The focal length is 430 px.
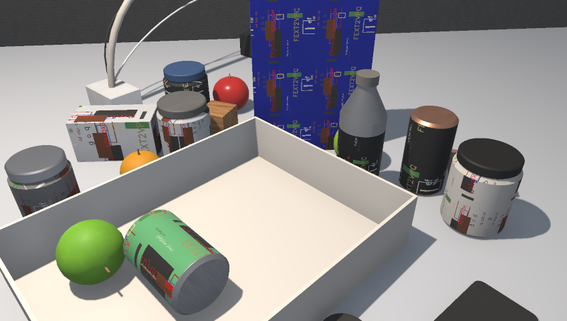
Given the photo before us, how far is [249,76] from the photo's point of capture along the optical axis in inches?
41.02

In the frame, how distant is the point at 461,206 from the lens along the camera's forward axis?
0.555 m

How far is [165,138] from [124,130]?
0.070 m

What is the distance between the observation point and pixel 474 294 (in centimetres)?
48.2

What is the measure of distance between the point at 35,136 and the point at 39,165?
352 mm

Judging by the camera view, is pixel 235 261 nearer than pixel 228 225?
Yes

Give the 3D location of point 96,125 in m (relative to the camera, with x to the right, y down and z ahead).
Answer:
(-0.301, -0.057, 0.690)

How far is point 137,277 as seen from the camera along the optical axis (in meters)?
0.510

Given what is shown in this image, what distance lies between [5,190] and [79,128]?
143mm

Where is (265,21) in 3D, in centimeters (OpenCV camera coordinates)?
(-2.6, -20.4, 62.5)

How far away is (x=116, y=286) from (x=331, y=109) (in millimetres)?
419

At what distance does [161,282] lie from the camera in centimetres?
43.9

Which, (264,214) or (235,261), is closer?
(235,261)

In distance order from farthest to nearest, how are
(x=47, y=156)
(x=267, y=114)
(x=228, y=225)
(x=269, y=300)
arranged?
(x=267, y=114) > (x=228, y=225) > (x=47, y=156) > (x=269, y=300)

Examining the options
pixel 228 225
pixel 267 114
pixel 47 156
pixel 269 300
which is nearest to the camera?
pixel 269 300

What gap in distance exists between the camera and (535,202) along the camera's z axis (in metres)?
0.632

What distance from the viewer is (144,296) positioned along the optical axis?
0.487 meters

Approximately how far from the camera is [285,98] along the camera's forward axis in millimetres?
695

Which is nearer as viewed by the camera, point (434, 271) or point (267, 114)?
point (434, 271)

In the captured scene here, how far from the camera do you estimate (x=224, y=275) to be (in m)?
0.470

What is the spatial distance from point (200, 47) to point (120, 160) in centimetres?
59.7

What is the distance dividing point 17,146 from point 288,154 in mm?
496

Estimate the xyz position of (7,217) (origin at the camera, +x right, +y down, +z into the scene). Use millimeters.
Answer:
(-392, 81, 606)
